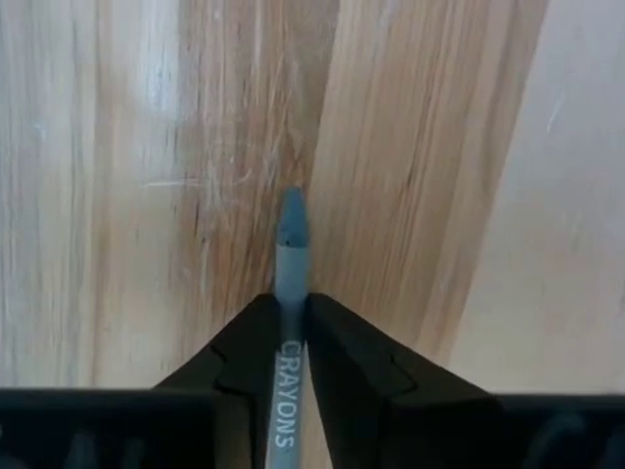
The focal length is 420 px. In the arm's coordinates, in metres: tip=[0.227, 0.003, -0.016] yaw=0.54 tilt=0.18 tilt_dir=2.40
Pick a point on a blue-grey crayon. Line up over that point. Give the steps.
Blue-grey crayon: pixel (291, 246)
Going straight down, the gripper lands at: (294, 312)
Error right in the picture ~ -0.002 m
Error up in the picture ~ 0.019 m
Picture right, in the arm's axes = (cos(yaw), sin(yaw)) = (cos(0.54), sin(0.54)) = (0.858, 0.514)
Picture up, in the arm's axes = (-sin(yaw), cos(yaw)) = (-0.514, 0.858)
Move = error right * picture right + error up * picture up = -0.002 * (0.858, 0.514) + 0.019 * (-0.514, 0.858) = (-0.011, 0.015) m
Goal = tip + move = (0.227, 0.003) + (-0.011, 0.015) = (0.216, 0.018) m
Distance to move = sqrt((-0.011)**2 + 0.015**2) = 0.019 m
Lined up before the move (within 0.02 m)? 0.019 < 0.02, so yes
